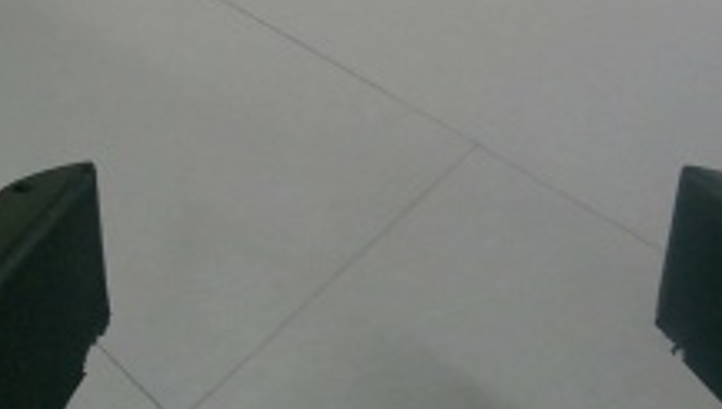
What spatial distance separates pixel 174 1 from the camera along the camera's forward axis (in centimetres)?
21.0

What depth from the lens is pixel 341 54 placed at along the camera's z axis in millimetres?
196

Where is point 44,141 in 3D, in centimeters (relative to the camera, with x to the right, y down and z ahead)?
(-7.8, -1.6, 17.2)

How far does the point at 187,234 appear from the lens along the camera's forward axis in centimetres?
15.7

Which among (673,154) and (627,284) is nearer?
(627,284)

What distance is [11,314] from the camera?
7.0cm

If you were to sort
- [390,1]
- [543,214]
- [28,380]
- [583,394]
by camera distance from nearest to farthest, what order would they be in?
[28,380]
[583,394]
[543,214]
[390,1]

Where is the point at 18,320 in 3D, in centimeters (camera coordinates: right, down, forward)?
(-3.5, 1.2, 7.2)

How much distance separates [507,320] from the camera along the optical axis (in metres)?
0.146

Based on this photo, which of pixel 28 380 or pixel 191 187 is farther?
pixel 191 187

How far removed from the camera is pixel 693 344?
90 mm

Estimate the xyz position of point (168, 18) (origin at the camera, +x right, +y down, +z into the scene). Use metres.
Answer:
(-0.056, -0.054, 0.205)

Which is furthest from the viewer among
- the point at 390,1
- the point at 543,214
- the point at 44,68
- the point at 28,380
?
the point at 390,1

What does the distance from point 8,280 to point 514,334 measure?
10.0cm

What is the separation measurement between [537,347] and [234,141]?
84 millimetres

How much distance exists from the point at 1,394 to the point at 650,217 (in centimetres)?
13.7

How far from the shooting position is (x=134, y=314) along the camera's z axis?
14.4 cm

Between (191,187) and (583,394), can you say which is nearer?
(583,394)

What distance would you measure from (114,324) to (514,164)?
0.315ft

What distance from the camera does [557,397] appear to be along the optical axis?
13.6cm

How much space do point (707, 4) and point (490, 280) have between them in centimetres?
12.3

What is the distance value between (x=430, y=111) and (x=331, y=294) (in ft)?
0.194

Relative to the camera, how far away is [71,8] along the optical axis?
20.6 centimetres
